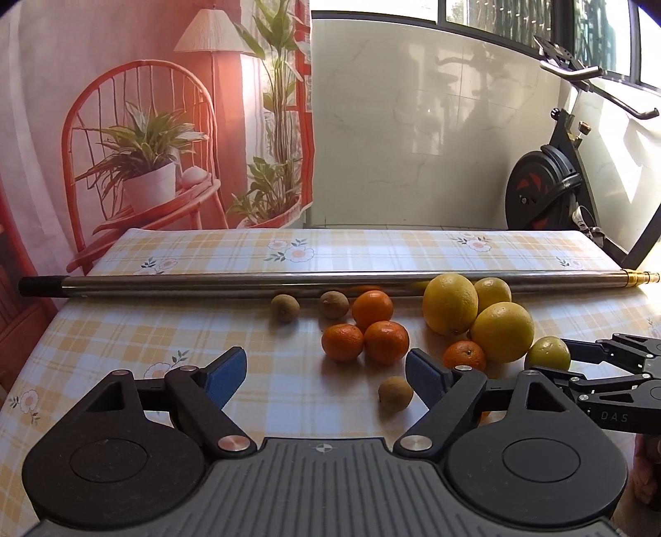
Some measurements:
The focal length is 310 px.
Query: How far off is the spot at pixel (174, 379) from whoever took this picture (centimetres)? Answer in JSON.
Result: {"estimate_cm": 8.8}
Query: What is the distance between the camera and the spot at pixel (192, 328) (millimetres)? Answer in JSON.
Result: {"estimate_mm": 289}
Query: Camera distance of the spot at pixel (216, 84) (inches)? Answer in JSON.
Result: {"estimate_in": 24.6}
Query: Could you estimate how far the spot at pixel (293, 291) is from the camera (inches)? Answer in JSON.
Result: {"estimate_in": 12.4}
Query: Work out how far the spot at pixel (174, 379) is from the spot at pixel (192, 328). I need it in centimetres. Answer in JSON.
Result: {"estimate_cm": 21.9}
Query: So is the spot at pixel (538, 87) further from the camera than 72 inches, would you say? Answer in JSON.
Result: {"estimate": false}
